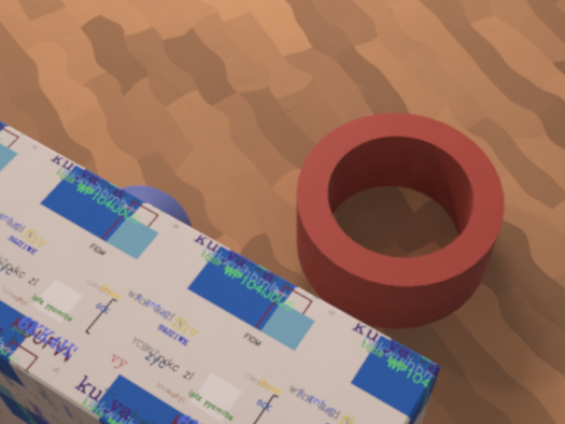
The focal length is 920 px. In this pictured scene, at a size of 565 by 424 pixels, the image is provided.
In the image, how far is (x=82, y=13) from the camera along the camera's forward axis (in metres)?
0.614

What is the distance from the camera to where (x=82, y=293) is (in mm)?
276

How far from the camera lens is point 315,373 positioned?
0.856 feet

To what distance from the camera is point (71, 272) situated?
28.0 centimetres

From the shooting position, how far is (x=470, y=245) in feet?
1.507

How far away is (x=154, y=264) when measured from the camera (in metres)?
0.281

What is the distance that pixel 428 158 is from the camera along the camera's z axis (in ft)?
1.659

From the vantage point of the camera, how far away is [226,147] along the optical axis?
1.817ft

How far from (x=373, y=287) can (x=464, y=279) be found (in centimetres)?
4.7

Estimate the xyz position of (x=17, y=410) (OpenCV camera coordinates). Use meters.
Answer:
(-0.092, 0.069, 0.324)

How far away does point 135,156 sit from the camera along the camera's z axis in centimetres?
55.1

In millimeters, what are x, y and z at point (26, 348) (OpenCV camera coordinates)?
(-73, 39, 267)

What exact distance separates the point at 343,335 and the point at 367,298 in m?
0.200

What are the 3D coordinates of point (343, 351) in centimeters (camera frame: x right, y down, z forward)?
(1.8, 4.0, 26.5)
